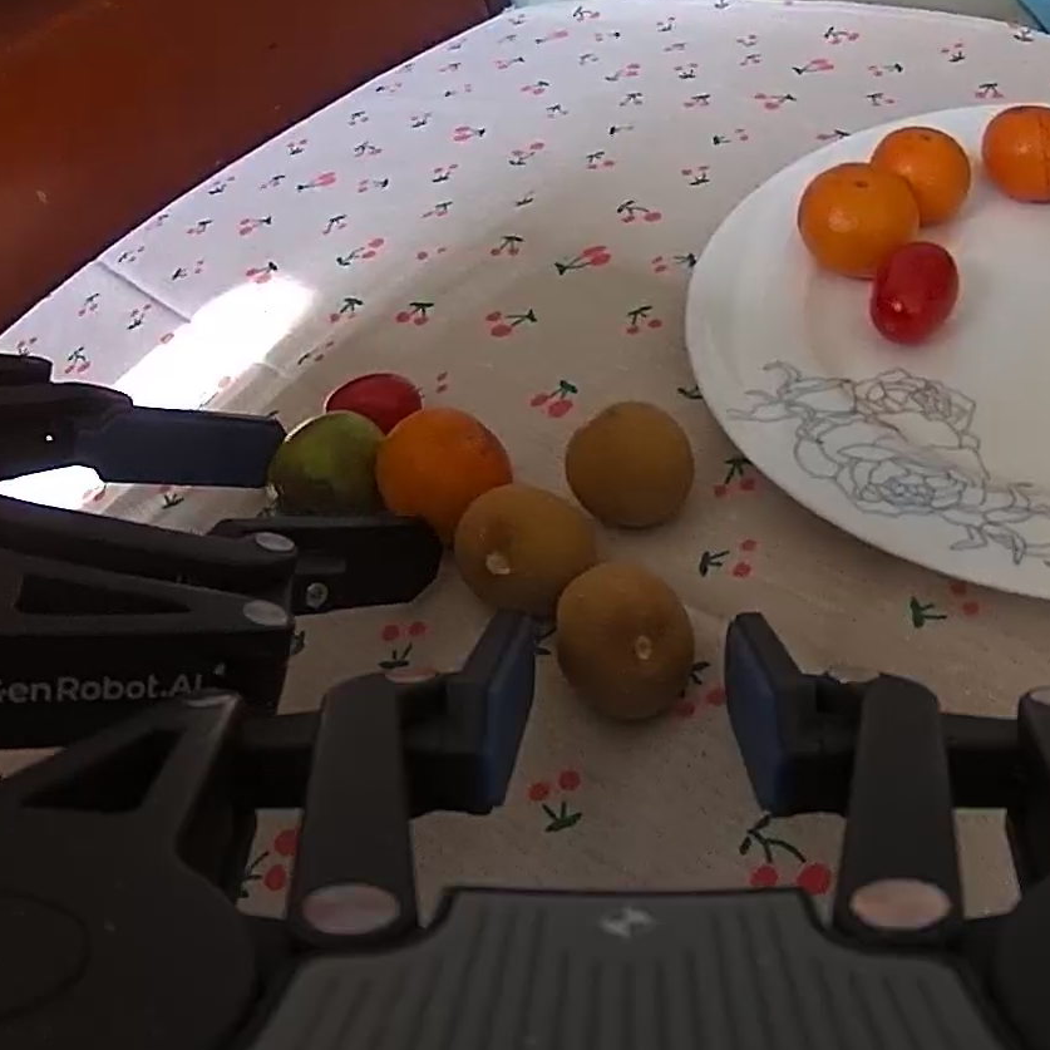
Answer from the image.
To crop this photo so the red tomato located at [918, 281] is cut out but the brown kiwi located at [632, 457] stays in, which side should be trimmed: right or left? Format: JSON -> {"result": "right"}
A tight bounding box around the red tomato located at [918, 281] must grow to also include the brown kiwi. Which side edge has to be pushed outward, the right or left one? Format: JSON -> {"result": "left"}
